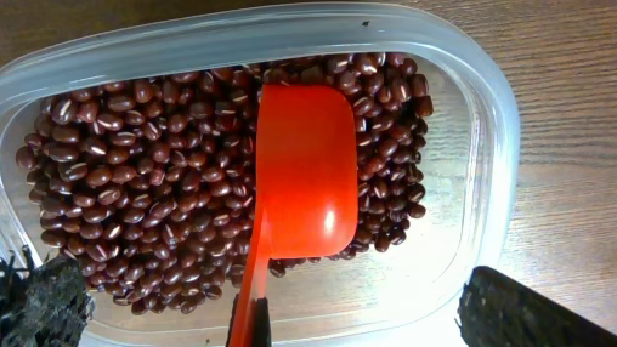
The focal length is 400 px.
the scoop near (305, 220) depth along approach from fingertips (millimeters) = 19
